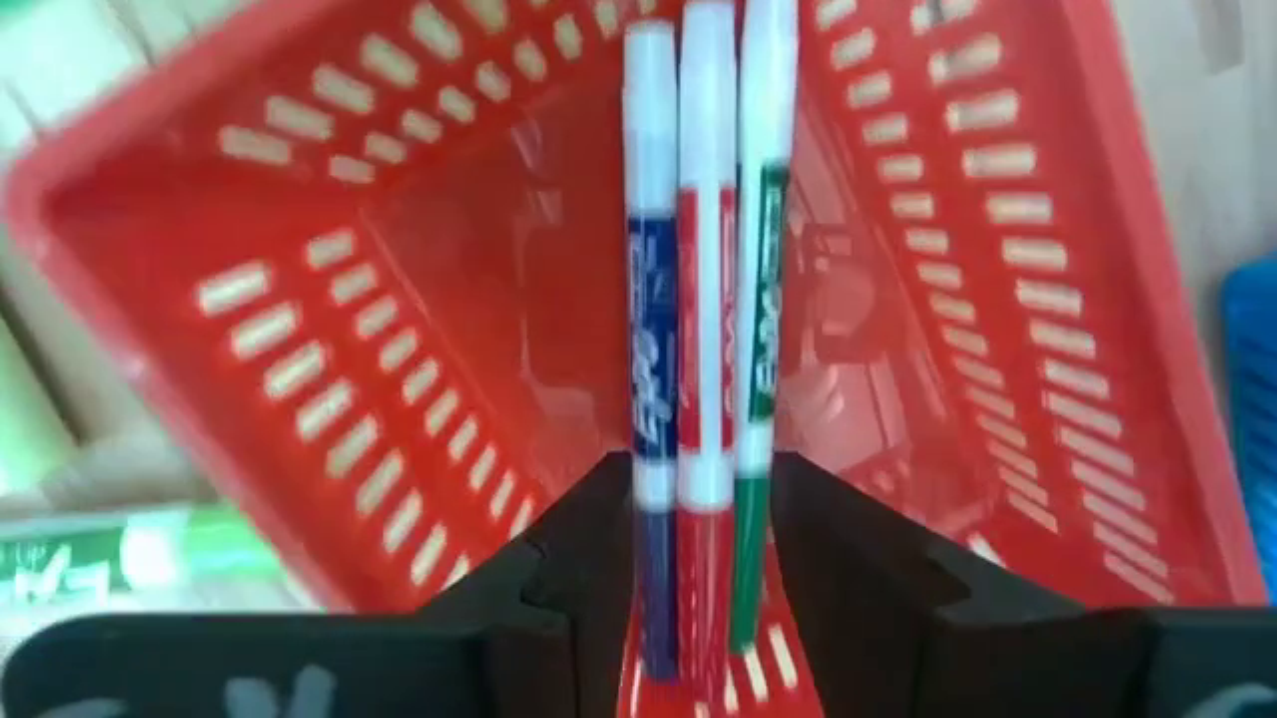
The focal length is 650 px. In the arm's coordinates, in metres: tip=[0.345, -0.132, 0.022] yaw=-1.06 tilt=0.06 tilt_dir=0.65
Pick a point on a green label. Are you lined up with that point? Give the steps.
Green label: pixel (765, 361)
Going straight down, the gripper lands at: (697, 443)
Error right in the image ~ 0.013 m
Error up in the image ~ 0.015 m
Image right, in the arm's axes = (cos(yaw), sin(yaw)) = (cos(-1.06), sin(-1.06)) = (0.489, -0.872)
Image up, in the arm's axes = (-sin(yaw), cos(yaw)) = (0.872, 0.489)
Move = error right * image right + error up * image up = 0.013 * (0.489, -0.872) + 0.015 * (0.872, 0.489) = (0.019, -0.004) m
New position = tip + move = (0.345, -0.132) + (0.019, -0.004) = (0.364, -0.136) m
Length of the move = sqrt(0.019**2 + (-0.004)**2) = 0.019 m
Lined up (within 0.02 m)? 0.019 < 0.02, so yes
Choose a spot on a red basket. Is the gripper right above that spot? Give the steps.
Red basket: pixel (322, 222)
Going straight down, the gripper lands at: (697, 443)
Error right in the image ~ -0.065 m
Error up in the image ~ 0.040 m
Image right, in the arm's axes = (cos(yaw), sin(yaw)) = (cos(-1.06), sin(-1.06)) = (0.489, -0.872)
Image up, in the arm's axes = (-sin(yaw), cos(yaw)) = (0.872, 0.489)
Move = error right * image right + error up * image up = -0.065 * (0.489, -0.872) + 0.040 * (0.872, 0.489) = (0.003, 0.076) m
New position = tip + move = (0.345, -0.132) + (0.003, 0.076) = (0.348, -0.056) m
Length of the move = sqrt(0.003**2 + 0.076**2) = 0.076 m
Lined up (within 0.02 m)? 0.076 >= 0.02, so no
